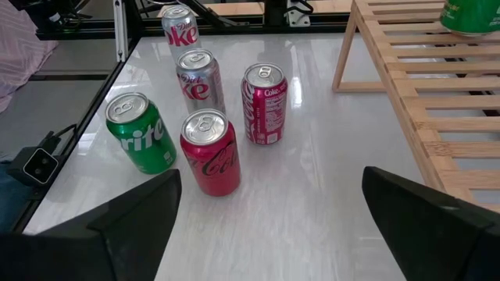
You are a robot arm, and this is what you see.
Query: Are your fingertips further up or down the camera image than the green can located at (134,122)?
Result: In the camera image, the fingertips appear further down.
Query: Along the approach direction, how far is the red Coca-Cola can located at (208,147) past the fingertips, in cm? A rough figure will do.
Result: 16 centimeters from the fingertips.
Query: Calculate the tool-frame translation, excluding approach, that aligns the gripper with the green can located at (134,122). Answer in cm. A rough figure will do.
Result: To line the gripper up with the green can located at (134,122) in its own frame, it should move 15 centimeters to the left and 3 centimeters down.
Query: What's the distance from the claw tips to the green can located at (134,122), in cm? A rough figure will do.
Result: About 25 centimeters.
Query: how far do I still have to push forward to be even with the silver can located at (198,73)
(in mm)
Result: Still 280 millimeters.
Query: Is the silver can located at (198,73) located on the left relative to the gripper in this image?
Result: yes
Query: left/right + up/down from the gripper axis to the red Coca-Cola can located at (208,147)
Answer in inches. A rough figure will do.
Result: Shift 2 inches to the left and 2 inches down.
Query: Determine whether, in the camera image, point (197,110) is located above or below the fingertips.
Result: Point (197,110) appears above the fingertips in the camera image.
